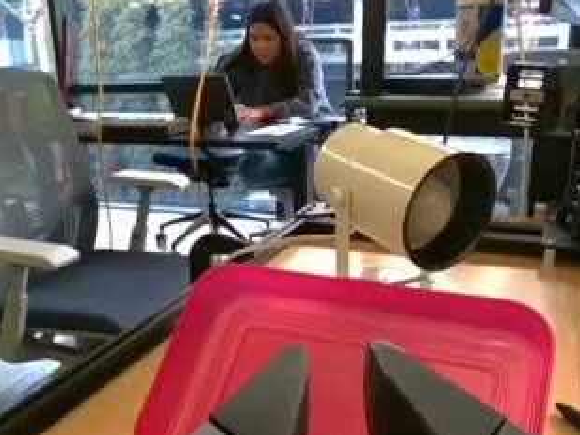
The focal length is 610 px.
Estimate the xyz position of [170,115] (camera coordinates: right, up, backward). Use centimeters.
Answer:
(-45.2, 37.8, -232.1)

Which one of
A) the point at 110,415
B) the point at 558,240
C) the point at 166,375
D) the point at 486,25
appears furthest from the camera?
the point at 486,25

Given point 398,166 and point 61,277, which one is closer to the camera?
point 398,166

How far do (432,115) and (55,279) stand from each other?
1.10 metres

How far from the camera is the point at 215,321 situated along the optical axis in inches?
14.98

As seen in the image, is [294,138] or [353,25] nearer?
[294,138]

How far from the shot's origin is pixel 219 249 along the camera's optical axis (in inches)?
27.59

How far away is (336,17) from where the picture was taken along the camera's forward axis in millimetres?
3069

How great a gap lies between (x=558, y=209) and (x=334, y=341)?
53.6 cm

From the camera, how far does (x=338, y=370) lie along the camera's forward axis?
357mm

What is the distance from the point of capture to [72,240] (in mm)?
1764

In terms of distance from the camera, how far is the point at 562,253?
700 mm

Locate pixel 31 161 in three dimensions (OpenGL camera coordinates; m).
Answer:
(-0.704, 0.152, -1.652)

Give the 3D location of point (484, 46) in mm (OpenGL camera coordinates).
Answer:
(396, 347, -1282)

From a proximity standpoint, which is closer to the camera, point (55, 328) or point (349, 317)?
point (349, 317)

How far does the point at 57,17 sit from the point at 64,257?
2698mm

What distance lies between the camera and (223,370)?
367 millimetres

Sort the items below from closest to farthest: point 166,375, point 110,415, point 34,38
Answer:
point 166,375
point 110,415
point 34,38

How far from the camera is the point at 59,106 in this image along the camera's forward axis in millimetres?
1798

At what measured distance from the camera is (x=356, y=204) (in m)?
0.56

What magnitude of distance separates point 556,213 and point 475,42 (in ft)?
1.98

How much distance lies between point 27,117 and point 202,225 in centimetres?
172.8

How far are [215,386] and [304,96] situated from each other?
2351 mm
